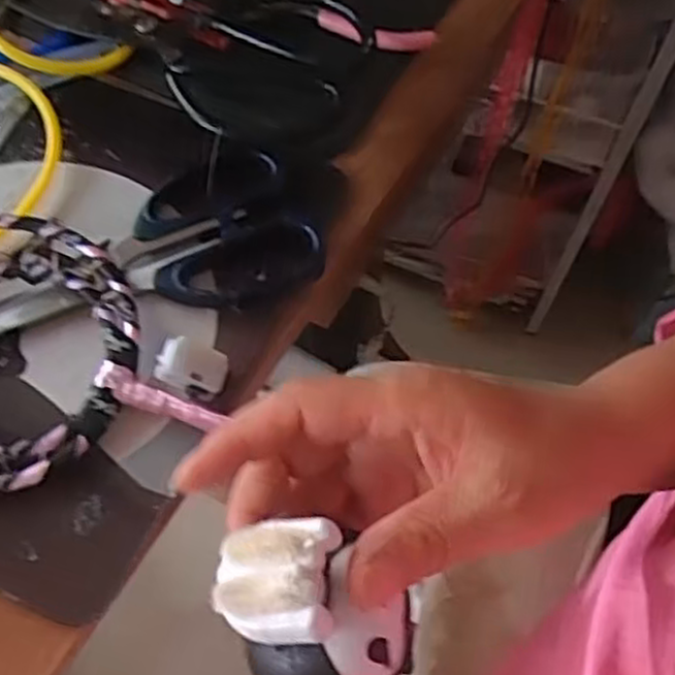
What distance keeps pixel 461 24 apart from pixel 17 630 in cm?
37.4

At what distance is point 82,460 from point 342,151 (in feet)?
0.659

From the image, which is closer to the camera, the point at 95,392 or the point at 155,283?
the point at 95,392

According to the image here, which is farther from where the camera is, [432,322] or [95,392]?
[432,322]

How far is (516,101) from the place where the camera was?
0.862 metres

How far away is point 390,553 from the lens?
22.2cm

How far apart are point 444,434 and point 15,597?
0.179 metres

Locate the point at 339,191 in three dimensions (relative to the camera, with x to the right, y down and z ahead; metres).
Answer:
(0.000, -0.071, 0.399)

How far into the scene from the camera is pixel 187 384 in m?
0.329

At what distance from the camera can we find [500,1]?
46.9cm

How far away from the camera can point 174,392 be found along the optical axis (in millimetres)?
332

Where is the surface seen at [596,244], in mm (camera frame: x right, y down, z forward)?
(330, -118, 1062)

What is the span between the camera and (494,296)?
1156 millimetres

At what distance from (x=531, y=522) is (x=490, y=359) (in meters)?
0.970

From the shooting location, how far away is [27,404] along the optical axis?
1.102 feet

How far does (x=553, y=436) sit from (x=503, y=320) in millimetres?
938

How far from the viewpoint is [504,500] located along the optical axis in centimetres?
23.5

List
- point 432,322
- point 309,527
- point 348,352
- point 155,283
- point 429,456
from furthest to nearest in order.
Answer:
point 432,322
point 348,352
point 155,283
point 429,456
point 309,527

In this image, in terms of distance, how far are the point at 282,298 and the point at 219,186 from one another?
6.4 centimetres

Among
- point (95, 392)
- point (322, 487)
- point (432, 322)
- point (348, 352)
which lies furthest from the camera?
point (432, 322)

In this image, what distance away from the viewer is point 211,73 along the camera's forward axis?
0.414 metres

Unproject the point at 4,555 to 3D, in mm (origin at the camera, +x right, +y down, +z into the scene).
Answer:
(-131, 86, 302)
